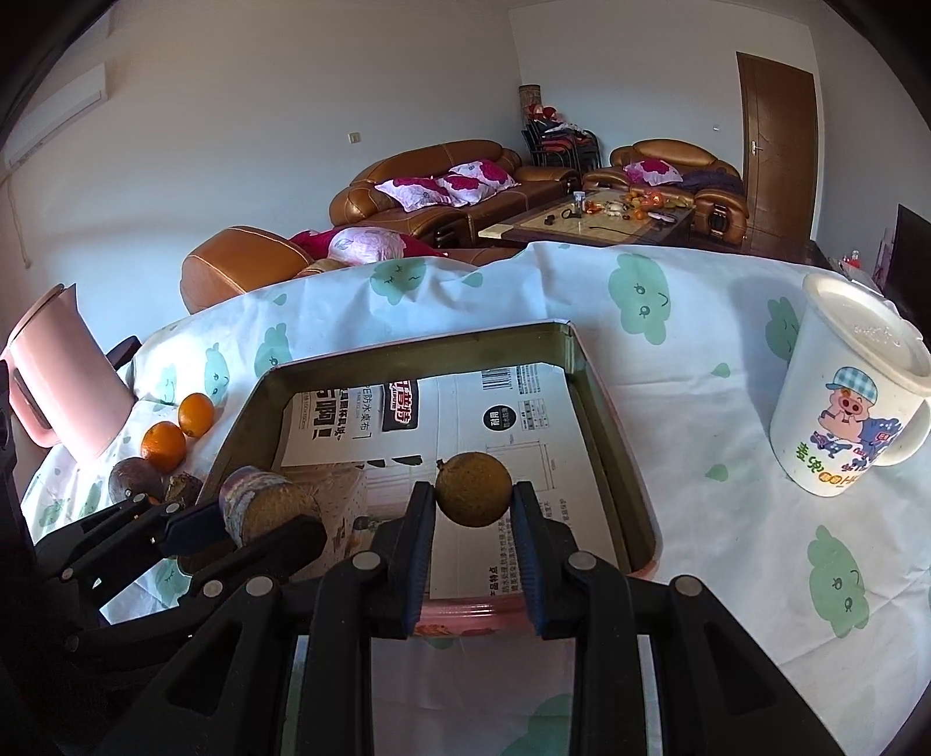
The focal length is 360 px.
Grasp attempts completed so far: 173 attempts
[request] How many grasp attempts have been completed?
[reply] 173 attempts
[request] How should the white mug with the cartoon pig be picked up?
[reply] Keep it upright and lift it gently by its handle in case there is liquid inside.
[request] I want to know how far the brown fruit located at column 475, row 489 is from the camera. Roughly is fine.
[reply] 109 mm
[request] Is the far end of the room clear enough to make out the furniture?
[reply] Yes, reasonably clear
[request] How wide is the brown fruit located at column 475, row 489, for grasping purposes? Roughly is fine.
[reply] 25 mm
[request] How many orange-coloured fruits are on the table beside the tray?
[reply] There are two orange-coloured fruits beside the tray.
